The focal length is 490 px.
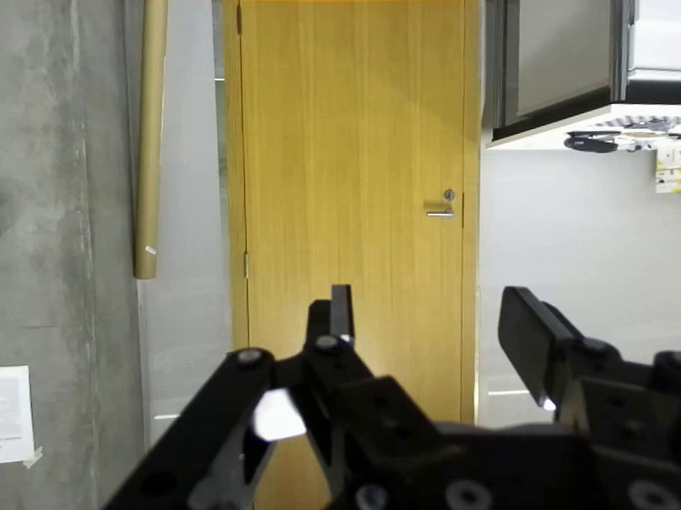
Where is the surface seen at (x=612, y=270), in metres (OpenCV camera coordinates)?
(1.246, 0.070, 2.249)

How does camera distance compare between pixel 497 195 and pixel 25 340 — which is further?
pixel 497 195

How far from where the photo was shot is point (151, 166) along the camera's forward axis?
1.775m

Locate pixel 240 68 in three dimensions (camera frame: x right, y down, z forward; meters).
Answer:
(-0.388, -0.724, 1.872)

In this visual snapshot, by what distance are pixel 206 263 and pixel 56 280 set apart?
1.918 ft

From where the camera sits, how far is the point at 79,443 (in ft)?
4.926

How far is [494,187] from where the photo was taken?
6.974 feet

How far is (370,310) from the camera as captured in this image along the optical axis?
2047 millimetres

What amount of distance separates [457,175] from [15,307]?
1677mm

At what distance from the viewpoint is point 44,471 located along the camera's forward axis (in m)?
1.492

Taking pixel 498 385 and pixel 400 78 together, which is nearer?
pixel 400 78

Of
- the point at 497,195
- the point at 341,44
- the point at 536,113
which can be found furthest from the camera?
the point at 497,195

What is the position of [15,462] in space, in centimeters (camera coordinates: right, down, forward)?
(-100.1, 63.9, 148.0)

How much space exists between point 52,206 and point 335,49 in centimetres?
118.8

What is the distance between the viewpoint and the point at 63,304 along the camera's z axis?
1461 mm

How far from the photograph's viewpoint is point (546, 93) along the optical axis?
5.600 feet

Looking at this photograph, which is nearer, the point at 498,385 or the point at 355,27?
the point at 355,27

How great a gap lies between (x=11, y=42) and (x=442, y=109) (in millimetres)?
1524

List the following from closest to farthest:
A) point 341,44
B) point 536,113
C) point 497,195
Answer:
1. point 536,113
2. point 341,44
3. point 497,195

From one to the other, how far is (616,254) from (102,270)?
214.5 cm

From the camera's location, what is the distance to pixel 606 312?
7.421 ft

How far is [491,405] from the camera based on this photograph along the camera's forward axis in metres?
2.211

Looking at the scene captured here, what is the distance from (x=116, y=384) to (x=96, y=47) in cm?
112.2
